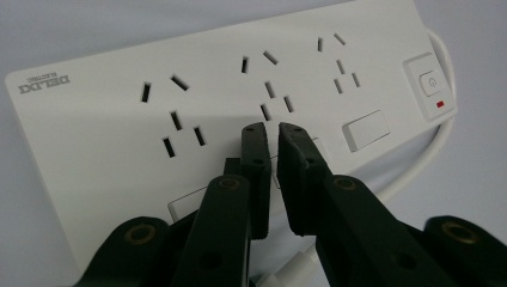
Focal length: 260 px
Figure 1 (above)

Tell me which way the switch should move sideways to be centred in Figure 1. Left
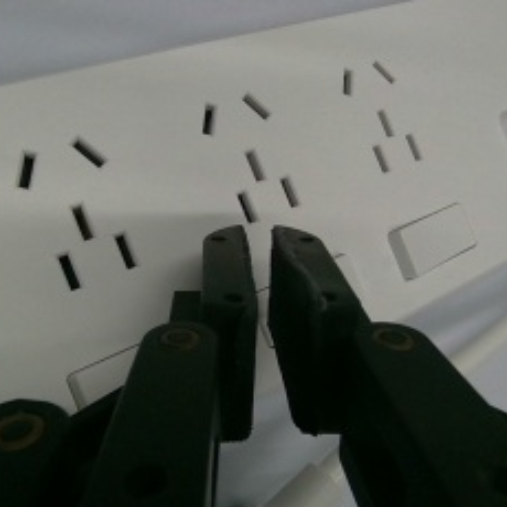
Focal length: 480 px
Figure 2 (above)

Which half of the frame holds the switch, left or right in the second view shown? Right
